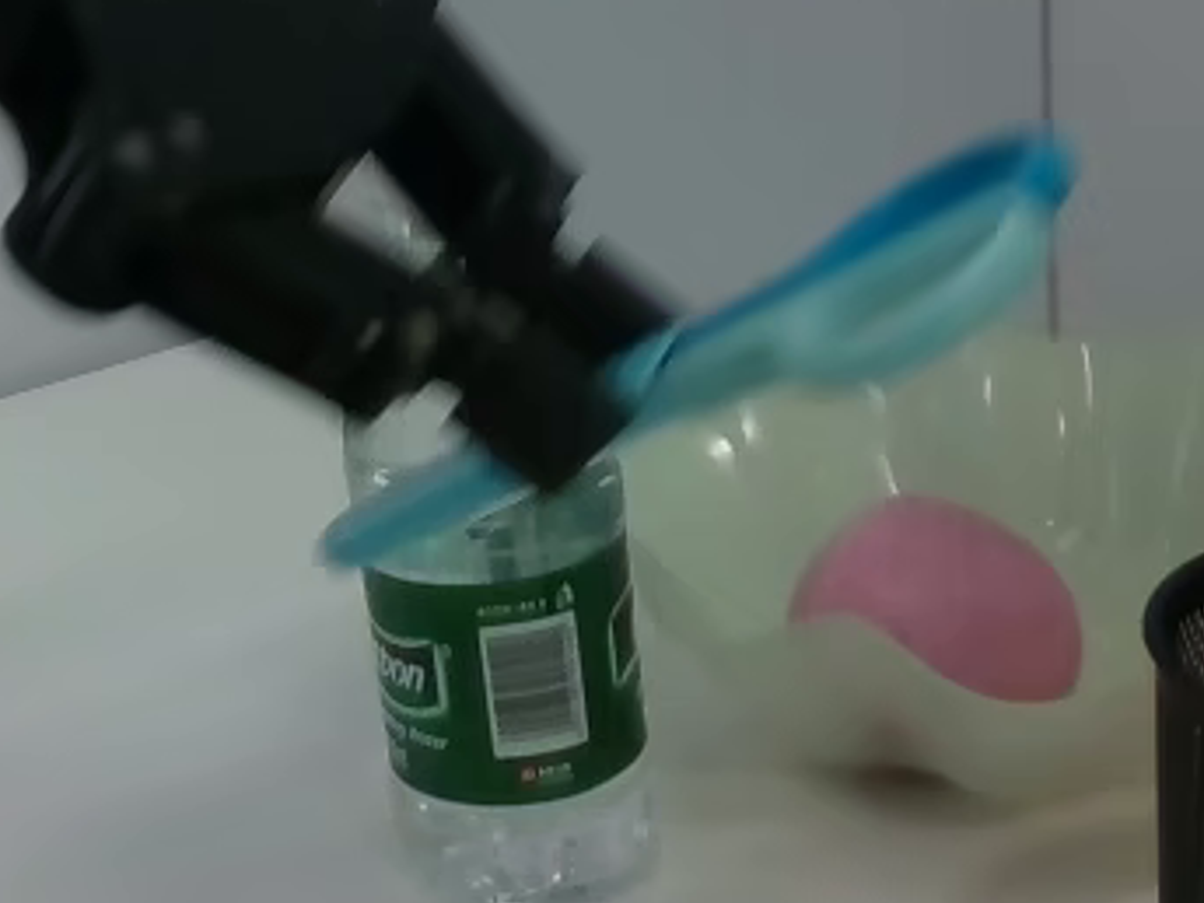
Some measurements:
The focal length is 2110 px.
Q: What is the real-world size of the pink peach at its longest? Measure in m. A rough figure will do.
A: 0.06
Q: Which has the larger distance to the camera, the pale fruit plate or the pink peach?
A: pale fruit plate
